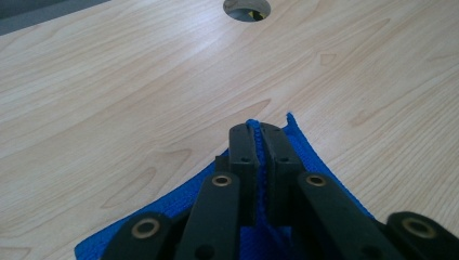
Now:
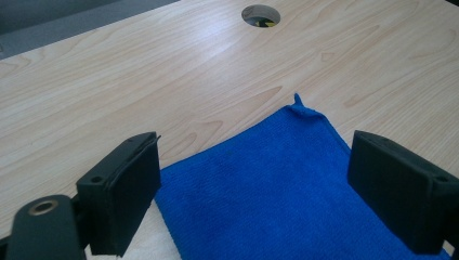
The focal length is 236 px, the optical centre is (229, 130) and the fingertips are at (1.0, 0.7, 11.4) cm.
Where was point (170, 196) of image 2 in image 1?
out of view
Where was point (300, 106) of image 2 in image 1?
[293, 128]
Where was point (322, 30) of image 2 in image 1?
[321, 25]
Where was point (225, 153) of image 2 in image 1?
[186, 201]
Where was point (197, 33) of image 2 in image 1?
[167, 29]
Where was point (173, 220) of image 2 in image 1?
out of view
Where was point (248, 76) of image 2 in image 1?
[228, 86]
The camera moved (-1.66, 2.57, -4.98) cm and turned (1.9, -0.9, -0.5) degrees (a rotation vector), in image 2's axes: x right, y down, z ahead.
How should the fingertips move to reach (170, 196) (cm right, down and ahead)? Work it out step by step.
Match in image 1: out of view, so can't triangulate
Estimated depth ~ 15.6 cm
Right of the camera = (x - centre x) * depth / focal length = (170 - 229) * 15.6 / 236 = -3.9 cm
Down from the camera = (y - centre y) * depth / focal length = (196 - 130) * 15.6 / 236 = 4.4 cm
Offset = (right, down, depth) - fingertips = (-3.9, 4.4, 15.6) - (1.0, 0.7, 11.4) = (-4.9, 3.7, 4.2) cm
Between the fingers? no
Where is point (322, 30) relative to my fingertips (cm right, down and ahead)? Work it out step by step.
Match in image 1: (321, 25)
Lens distortion: small
Without the rotation = (321, 25) rotated by (-1.9, 0.9, 0.5) degrees = (325, 34)
Disparity in y = 34 - 30 = 4 px, too small to triangulate
Estimated depth ~ 28.4 cm
Right of the camera = (x - centre x) * depth / focal length = (322 - 229) * 28.4 / 236 = 11.2 cm
Down from the camera = (y - centre y) * depth / focal length = (30 - 130) * 28.4 / 236 = -12.0 cm
Offset = (right, down, depth) - fingertips = (11.2, -12.0, 28.4) - (1.0, 0.7, 11.4) = (10.2, -12.7, 17.0) cm
Between the fingers? no
